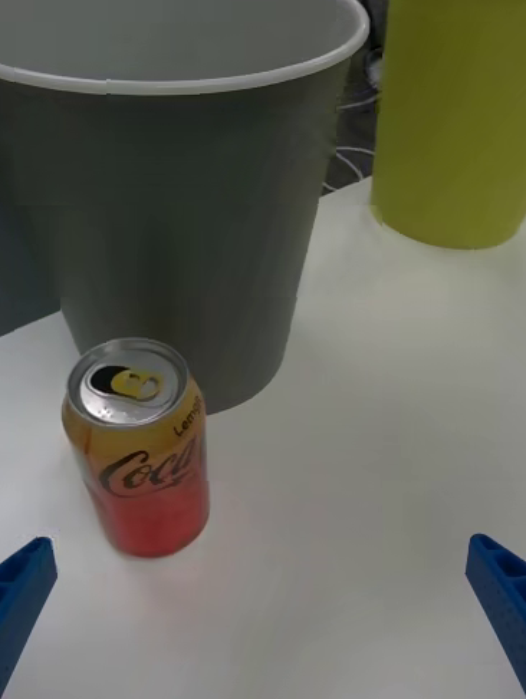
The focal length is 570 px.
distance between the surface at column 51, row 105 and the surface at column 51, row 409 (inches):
9.0
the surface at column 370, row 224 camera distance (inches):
23.1
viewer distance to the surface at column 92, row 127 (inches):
9.1
